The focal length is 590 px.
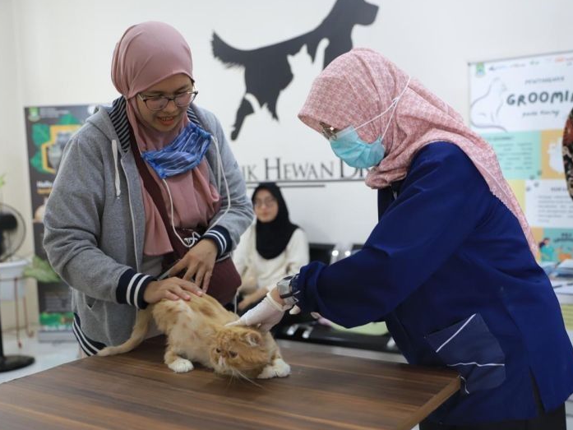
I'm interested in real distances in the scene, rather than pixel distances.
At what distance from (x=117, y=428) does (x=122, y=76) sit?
1.03 m

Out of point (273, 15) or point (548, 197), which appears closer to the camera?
point (548, 197)

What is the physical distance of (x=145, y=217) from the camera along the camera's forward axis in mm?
1712

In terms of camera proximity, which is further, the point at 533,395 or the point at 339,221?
the point at 339,221

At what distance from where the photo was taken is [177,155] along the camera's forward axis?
1793 mm

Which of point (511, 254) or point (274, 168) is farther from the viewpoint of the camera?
point (274, 168)

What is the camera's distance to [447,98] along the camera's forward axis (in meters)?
4.32

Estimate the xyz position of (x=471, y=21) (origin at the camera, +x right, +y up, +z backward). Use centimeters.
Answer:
(132, 138, -418)

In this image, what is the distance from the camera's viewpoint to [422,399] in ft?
4.06

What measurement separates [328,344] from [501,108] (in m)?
2.04

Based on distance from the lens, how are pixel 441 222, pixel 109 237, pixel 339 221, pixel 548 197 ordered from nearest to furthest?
pixel 441 222 → pixel 109 237 → pixel 548 197 → pixel 339 221

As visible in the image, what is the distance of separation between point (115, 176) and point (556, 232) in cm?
318

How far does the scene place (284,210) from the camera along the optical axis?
4.82m

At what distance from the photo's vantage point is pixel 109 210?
1682 millimetres

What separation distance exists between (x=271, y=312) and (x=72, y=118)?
505 centimetres

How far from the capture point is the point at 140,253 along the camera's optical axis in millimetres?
1716

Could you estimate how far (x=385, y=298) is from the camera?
1285mm

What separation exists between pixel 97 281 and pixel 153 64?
626mm

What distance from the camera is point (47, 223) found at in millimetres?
1645

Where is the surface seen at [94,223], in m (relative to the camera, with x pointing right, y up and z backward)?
(-0.55, -0.02, -1.67)

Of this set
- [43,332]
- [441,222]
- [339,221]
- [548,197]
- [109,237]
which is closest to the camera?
[441,222]

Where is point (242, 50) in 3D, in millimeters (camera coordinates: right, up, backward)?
(-395, 1493, -5320)

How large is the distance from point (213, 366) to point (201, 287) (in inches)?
13.4
